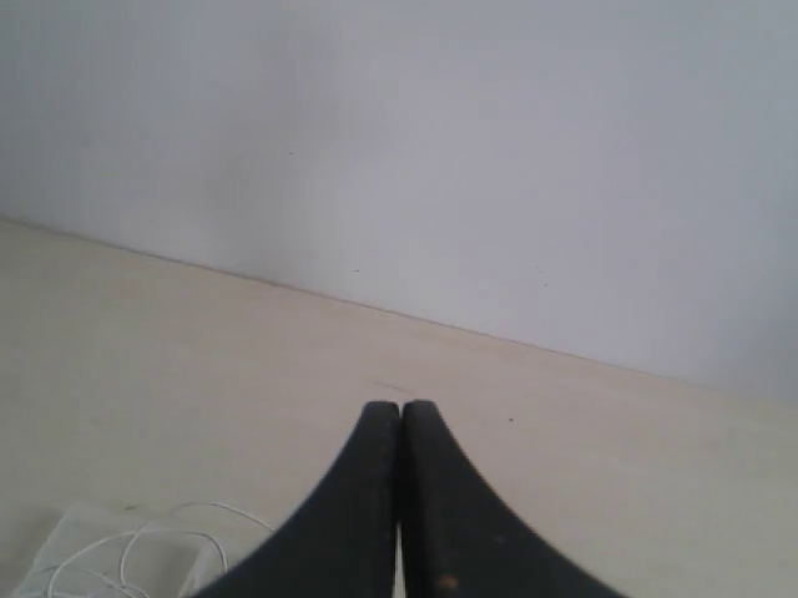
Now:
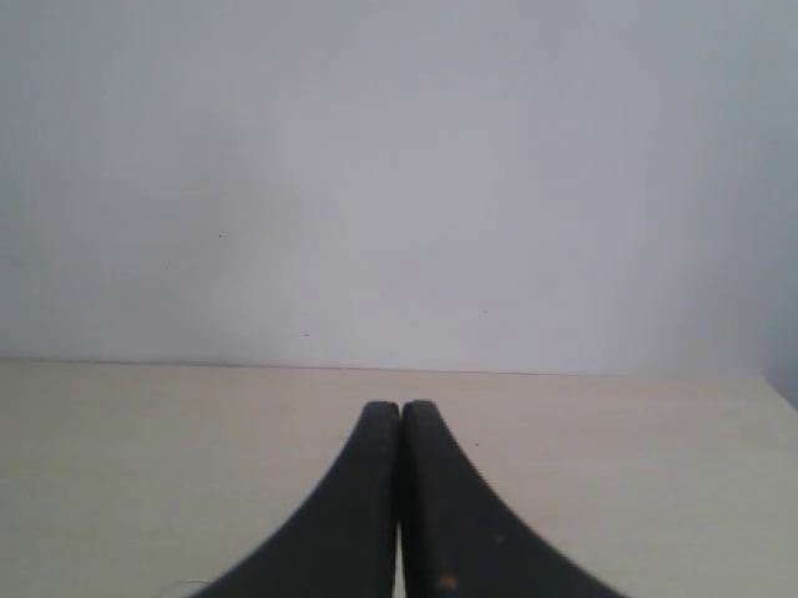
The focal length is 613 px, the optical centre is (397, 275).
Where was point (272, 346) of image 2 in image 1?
[321, 273]
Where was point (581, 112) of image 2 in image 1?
[708, 93]
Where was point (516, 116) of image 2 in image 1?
[635, 84]
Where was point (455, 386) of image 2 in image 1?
[498, 353]
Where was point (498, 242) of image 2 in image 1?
[578, 215]
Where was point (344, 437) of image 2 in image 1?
[379, 382]
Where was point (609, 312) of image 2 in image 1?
[677, 311]
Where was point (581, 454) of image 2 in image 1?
[617, 452]
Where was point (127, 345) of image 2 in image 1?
[180, 241]
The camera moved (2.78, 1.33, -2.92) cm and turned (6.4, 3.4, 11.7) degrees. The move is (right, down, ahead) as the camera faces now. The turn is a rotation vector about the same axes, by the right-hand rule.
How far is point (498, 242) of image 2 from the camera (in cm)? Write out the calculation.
Match in image 1: (578, 215)
Lens distortion: small
Corrected for the turn = (578, 215) rotated by (-6.4, -3.4, -11.7) degrees = (529, 253)
Parallax in x = 529 - 498 = 31 px
Pixels from centre = 529 - 397 = 132 px
Depth = (focal length × move right - pixels from centre × move ahead) / parallax = (613 × 2.78 - 132 × (-2.92)) / 31 = (1704.14 - (-385.44)) / 31 = 2089.58 / 31 = 67.4 cm
